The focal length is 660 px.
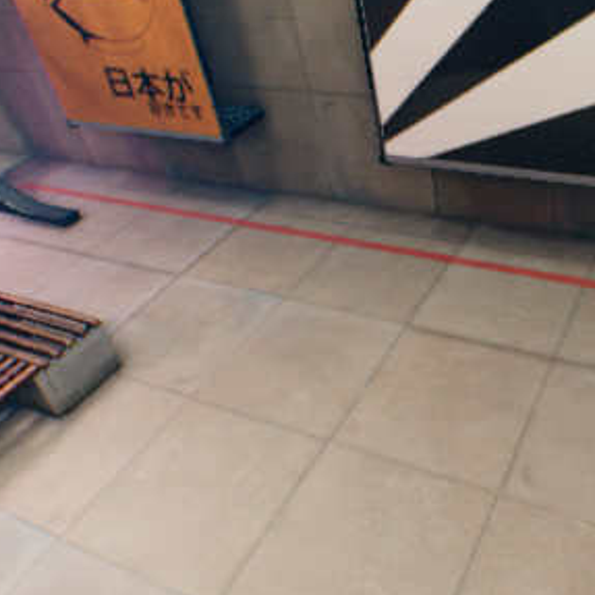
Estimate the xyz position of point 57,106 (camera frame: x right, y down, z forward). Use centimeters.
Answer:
(-353, -296, 1094)

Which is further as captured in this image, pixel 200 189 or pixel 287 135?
pixel 200 189

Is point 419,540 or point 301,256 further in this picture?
point 301,256

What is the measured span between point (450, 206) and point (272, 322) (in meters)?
2.58

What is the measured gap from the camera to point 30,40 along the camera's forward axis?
10298 millimetres

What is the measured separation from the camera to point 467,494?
4921 mm

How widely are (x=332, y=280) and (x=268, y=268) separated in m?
0.87

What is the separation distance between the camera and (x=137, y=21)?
7637 millimetres

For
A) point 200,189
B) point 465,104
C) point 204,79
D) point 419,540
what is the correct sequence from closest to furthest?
point 419,540
point 465,104
point 204,79
point 200,189

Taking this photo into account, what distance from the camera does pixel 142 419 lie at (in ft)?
21.1

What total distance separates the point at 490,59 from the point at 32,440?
528cm

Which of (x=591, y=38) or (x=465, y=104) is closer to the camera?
(x=591, y=38)

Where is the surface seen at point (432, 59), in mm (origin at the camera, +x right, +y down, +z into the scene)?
(1246, -2188, 5816)

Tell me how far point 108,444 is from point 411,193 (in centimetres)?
429

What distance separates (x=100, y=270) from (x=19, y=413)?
89.5 inches

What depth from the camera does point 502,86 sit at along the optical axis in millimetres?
5571

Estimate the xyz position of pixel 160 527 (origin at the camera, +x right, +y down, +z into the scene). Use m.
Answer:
(-0.96, 1.72, 5.46)

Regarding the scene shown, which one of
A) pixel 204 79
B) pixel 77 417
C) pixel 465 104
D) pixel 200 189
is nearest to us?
pixel 465 104

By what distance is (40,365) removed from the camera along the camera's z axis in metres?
6.39

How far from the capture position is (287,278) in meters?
7.67

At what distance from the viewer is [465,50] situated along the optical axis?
5.58 m

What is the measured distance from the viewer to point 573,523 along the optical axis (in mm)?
4502

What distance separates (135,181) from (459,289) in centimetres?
577
